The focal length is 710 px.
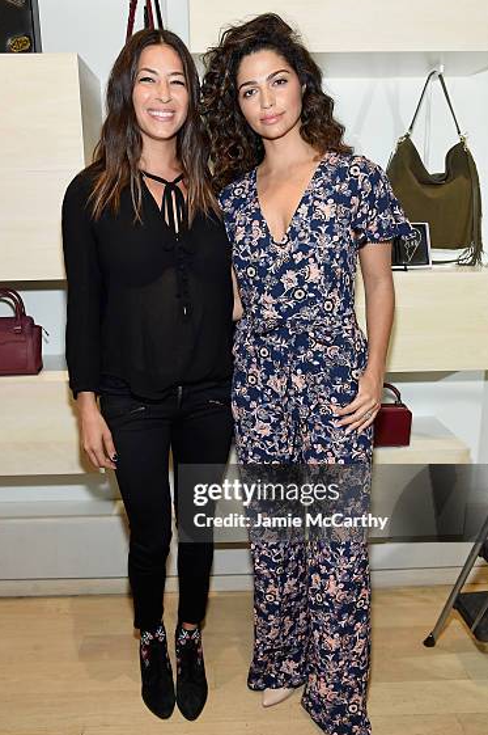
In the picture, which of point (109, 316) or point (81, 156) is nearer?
point (109, 316)

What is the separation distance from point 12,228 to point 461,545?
6.37 ft

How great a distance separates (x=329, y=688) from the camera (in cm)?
184

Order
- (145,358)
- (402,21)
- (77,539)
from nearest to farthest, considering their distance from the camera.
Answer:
(145,358)
(402,21)
(77,539)

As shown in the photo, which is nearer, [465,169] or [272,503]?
[272,503]

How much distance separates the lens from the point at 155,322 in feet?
5.72

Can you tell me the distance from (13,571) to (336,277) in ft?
5.59

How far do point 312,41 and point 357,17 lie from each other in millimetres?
155

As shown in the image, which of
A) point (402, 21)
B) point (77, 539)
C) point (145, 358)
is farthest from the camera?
point (77, 539)

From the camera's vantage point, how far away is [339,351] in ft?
5.70

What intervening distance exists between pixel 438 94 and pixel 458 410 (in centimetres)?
126

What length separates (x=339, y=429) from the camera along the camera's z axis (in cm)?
175

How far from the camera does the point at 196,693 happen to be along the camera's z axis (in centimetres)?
203

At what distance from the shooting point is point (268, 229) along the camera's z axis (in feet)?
5.63

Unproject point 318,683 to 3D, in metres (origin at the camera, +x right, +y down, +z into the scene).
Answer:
(0.20, 0.83, 1.87)

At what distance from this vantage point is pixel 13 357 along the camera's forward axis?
2371 millimetres

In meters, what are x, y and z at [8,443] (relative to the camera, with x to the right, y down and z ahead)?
(-0.79, 0.26, 2.40)

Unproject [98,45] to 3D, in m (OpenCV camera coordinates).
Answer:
(-0.52, -1.15, 2.56)

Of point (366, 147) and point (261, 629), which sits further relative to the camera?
point (366, 147)

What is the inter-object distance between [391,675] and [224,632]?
574 mm

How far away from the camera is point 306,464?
1.82 m

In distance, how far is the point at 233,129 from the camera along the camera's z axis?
1870 mm

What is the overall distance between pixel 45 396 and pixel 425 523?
148 cm
